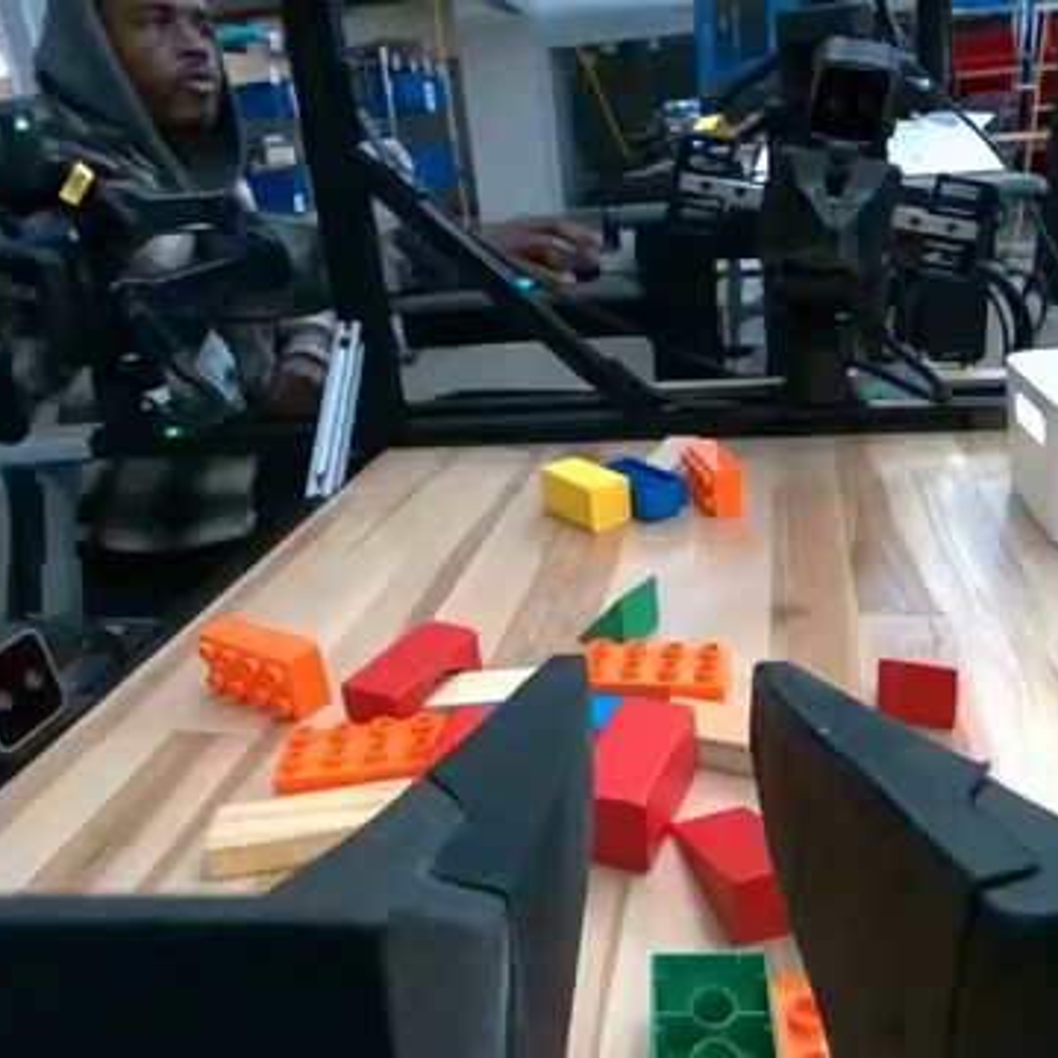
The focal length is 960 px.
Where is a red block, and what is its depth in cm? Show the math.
Location: (436, 650)
Edge pixels: (351, 715), (471, 630)
Span in the image = sqrt((471 - 351)**2 + (715 - 630)**2) = 147 px
Physical span ~ 6.5 cm
Distance from the camera = focal length * physical span / span in the image = 960 * 6.5 / 147 = 42.4 cm
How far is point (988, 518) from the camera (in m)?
0.569
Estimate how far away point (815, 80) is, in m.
0.548
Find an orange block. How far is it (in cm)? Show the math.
Location: (265, 662)
Edge pixels: (252, 702), (276, 630)
Span in the image = sqrt((276 - 252)**2 + (702 - 630)**2) = 76 px
Physical span ~ 3.7 cm
Distance from the camera = focal length * physical span / span in the image = 960 * 3.7 / 76 = 46.7 cm
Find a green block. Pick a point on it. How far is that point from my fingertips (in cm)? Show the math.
Where the fingertips would meet: pixel (682, 698), depth ~ 10.9 cm
Green block: pixel (709, 1009), depth ~ 25.5 cm
Forward = object depth - fingertip depth = 25.5 - 10.9 = 14.6 cm
Right of the fingertips ~ 2.2 cm
Down from the fingertips ~ 10.9 cm
Distance = sqrt(forward**2 + right**2 + down**2) = sqrt(14.6**2 + 2.2**2 + 10.9**2) = 18.4 cm
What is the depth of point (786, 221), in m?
0.542
